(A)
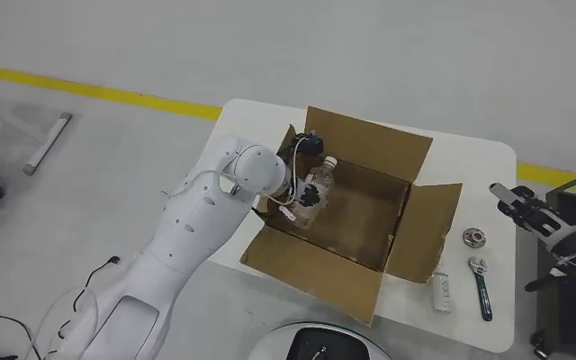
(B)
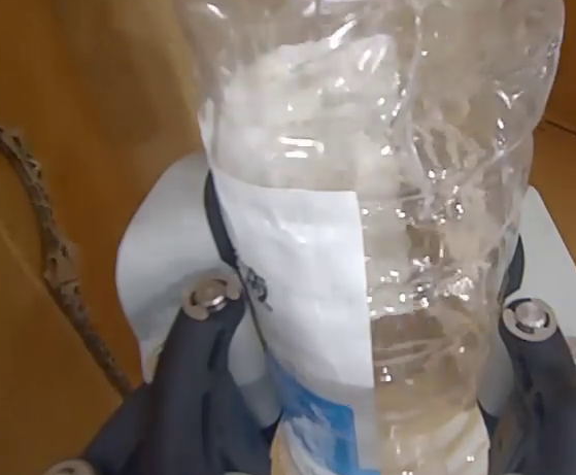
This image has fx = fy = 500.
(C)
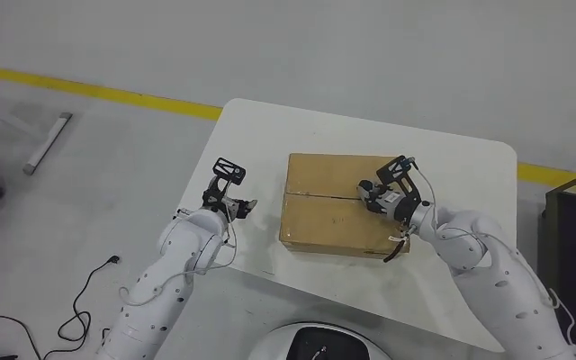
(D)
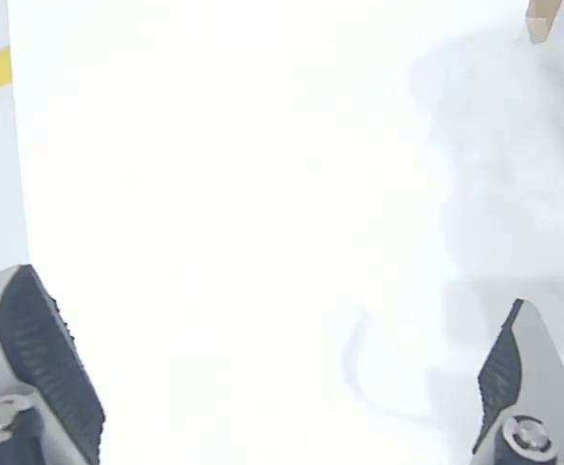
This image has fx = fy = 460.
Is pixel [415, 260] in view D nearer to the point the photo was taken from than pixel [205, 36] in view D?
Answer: yes
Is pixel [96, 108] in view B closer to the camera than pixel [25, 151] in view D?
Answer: yes
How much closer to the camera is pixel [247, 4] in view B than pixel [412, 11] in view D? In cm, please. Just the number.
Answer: 21.8
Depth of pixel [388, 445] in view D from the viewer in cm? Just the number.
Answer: 25.7
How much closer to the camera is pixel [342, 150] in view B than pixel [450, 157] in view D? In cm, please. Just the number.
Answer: 19.8
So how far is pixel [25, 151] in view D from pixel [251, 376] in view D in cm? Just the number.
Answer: 25.7
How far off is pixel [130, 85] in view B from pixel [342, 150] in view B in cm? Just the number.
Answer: 24.5
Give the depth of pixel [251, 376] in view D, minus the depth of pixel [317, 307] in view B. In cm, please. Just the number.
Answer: 20.2
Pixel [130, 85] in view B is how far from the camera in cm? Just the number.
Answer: 28.5
